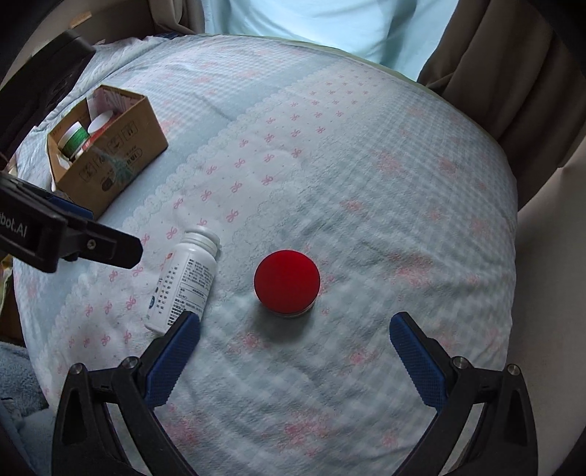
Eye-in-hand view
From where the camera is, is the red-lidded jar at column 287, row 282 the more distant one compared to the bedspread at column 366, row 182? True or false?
False.
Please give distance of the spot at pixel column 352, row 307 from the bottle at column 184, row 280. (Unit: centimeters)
Close to 14.9 centimeters.
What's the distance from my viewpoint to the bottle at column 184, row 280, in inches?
Roughly 6.6 inches.
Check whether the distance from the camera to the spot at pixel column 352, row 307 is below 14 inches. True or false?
True.
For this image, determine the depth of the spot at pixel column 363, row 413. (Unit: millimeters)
Roughly 158 millimeters from the viewpoint.
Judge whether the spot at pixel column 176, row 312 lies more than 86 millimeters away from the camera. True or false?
True.
